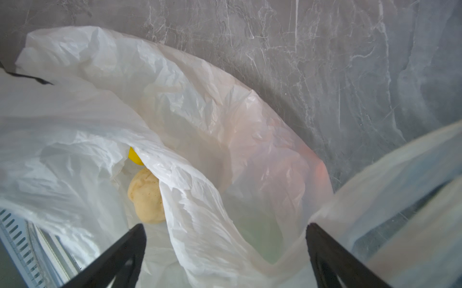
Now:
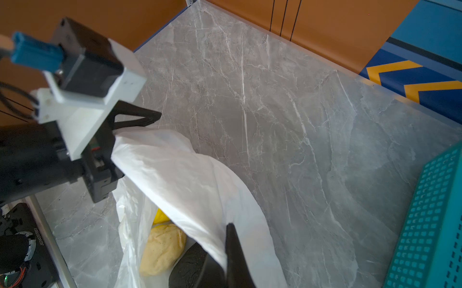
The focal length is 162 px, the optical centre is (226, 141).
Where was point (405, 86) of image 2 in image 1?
out of view
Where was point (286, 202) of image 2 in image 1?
[338, 101]
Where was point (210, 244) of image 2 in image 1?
moved
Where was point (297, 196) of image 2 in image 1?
[353, 96]
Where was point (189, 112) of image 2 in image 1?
out of view
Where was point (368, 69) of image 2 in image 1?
out of view
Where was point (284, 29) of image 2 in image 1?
out of view
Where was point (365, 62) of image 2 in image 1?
out of view
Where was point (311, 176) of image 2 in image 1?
[377, 73]
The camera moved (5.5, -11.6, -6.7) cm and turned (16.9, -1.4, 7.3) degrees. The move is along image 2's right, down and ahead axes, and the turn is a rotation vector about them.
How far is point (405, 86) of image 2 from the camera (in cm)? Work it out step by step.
Match in image 1: out of view, so can't triangulate
Depth by eye ≈ 37.2 cm
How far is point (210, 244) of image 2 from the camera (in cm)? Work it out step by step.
Match in image 1: it moved, so can't triangulate
Depth by eye ≈ 7.7 cm
